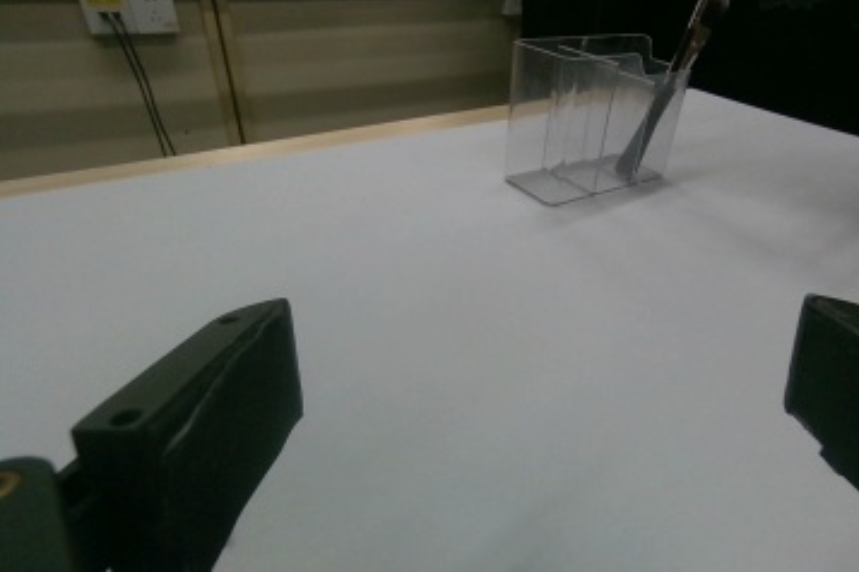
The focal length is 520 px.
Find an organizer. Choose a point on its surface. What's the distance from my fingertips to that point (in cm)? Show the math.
Where the fingertips would meet: at (536, 318), depth ≈ 11.4 cm
Organizer: at (588, 80), depth ≈ 32.8 cm
Ahead = object depth − fingertip depth = 32.8 − 11.4 = 21.4 cm
Right of the fingertips ≈ 5.1 cm
Down from the fingertips ≈ -13.6 cm
Total distance = √(ahead² + right² + down²) = √(21.4² + 5.1² + (-13.6)²) = 25.9 cm
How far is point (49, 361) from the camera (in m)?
0.217
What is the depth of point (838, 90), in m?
0.835
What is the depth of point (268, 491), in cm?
17.6
